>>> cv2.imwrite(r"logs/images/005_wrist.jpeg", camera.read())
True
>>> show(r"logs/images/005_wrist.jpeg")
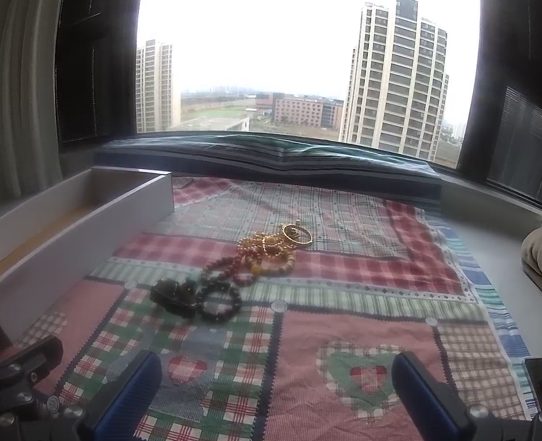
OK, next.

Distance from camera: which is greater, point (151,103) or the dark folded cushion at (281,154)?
Point (151,103).

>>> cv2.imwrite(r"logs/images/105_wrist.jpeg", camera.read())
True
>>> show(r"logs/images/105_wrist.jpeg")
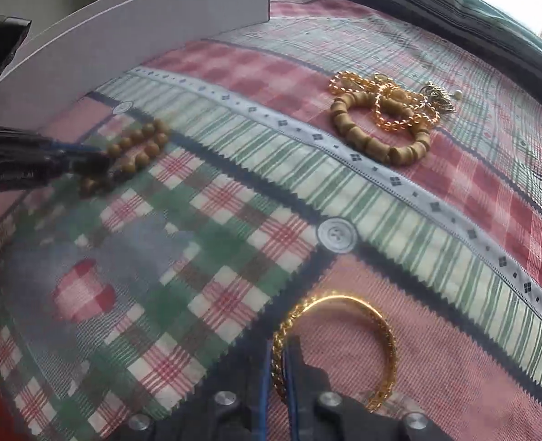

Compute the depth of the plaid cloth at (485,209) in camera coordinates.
Around 16.8 cm.

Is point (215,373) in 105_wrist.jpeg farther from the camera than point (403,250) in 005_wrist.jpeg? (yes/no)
No.

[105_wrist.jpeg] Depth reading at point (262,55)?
Around 28.2 cm.

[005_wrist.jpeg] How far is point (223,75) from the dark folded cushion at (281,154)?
Around 38.7 cm.

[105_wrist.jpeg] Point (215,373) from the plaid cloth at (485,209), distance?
Around 21.6 cm.

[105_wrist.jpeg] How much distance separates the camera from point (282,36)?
Around 31.9 cm.

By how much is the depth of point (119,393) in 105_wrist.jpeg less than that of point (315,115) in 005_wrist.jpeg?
79.3 cm.

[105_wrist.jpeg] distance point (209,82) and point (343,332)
Around 24.9 cm.

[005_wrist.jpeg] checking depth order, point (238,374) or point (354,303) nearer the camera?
Point (238,374).

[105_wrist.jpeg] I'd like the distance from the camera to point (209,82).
Around 25.0 cm.

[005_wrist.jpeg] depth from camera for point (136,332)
Around 31.7 cm.

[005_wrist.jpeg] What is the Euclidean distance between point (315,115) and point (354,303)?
Around 70.1 cm.

